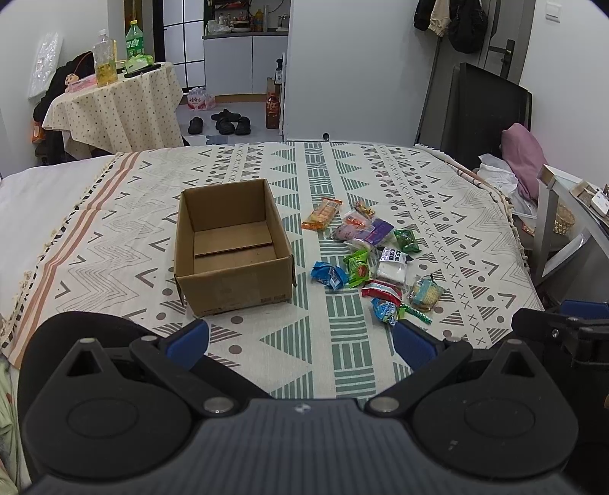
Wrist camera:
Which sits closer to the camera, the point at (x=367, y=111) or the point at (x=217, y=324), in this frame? the point at (x=217, y=324)
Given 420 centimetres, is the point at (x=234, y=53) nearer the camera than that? yes
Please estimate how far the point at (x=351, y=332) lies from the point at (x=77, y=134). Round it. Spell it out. one hundred eight centimetres
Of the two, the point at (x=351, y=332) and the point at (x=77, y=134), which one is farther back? the point at (x=77, y=134)
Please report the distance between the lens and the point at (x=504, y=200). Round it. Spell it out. sixty-four centimetres
